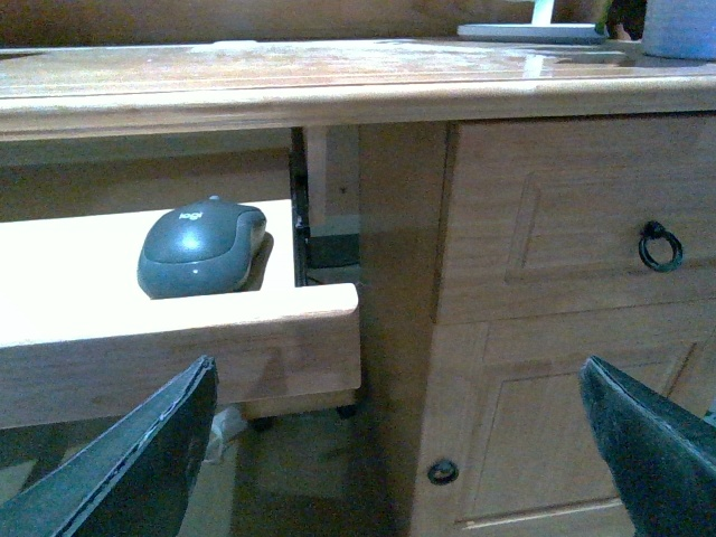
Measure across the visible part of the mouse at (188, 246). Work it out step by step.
Physical size ≈ 6.0 cm
Opposite edges: (141, 251), (262, 240)
Size in pixels = √((262 − 141)² + (251 − 240)²) = 121 px
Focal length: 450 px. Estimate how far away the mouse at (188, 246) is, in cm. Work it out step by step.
Depth = focal length × physical size ÷ size in pixels = 450 × 6.0 ÷ 121 = 22.3 cm
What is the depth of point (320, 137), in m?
0.329
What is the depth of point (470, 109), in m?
0.324
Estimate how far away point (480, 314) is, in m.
0.443
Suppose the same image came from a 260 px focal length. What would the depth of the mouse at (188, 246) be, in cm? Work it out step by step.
Depth = focal length × physical size ÷ size in pixels = 260 × 6.0 ÷ 121 = 12.9 cm
